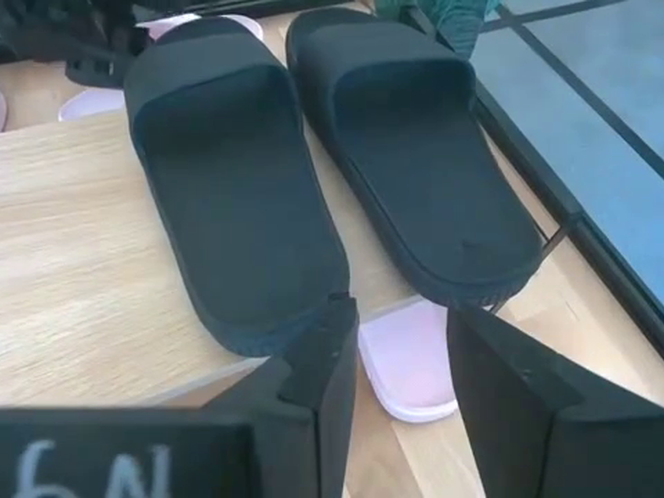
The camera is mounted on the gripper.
[INFO] distance camera to the pink slide at pixel [407, 360]: 33.7 cm
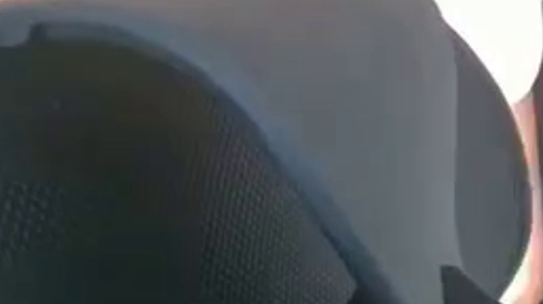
[INFO] distance camera to point [491, 30]: 41.2 cm
